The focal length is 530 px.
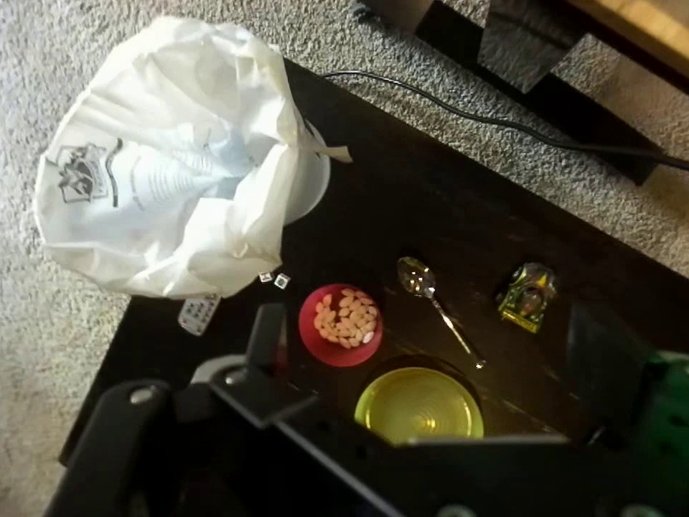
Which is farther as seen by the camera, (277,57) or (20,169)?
(20,169)

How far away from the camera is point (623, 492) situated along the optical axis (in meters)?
0.074

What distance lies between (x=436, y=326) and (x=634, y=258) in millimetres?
270

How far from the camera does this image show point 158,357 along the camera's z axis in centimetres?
88.4

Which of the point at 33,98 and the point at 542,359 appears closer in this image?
the point at 542,359

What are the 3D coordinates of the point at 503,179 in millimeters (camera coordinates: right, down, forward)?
(210, -104, 705)

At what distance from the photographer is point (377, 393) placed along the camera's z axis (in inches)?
31.42

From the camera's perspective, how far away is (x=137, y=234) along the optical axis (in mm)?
505

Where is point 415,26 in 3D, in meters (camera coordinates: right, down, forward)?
(0.130, -0.429, 0.979)

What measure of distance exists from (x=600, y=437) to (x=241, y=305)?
55.5 cm

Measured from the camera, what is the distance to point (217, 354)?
33.80 inches

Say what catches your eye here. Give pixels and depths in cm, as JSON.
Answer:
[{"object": "spoon", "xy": [441, 309], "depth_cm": 75.7}, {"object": "toy car", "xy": [528, 297], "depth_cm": 71.2}, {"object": "green plate", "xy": [419, 403], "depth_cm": 78.6}, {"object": "pink bowl", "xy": [341, 324], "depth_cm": 79.4}]

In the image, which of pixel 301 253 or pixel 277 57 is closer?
pixel 277 57

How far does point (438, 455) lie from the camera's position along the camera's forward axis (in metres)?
0.092

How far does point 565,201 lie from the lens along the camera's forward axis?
3.657 feet

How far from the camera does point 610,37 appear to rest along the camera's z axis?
0.431 metres

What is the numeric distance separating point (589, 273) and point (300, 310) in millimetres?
410

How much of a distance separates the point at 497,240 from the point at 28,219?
1.233 m
